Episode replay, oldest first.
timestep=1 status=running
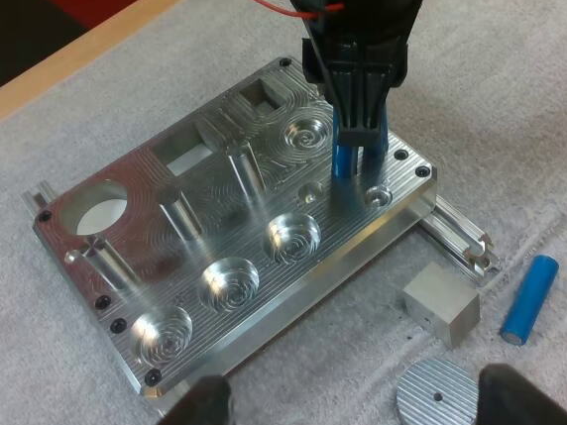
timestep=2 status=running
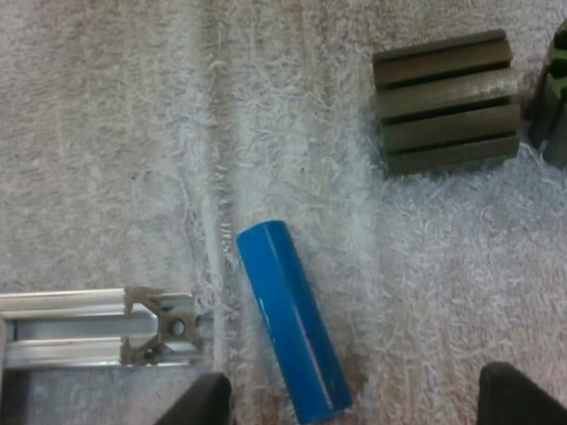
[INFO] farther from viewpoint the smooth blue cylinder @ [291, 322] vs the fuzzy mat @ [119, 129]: fuzzy mat
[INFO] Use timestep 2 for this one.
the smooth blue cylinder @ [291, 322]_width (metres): 0.018
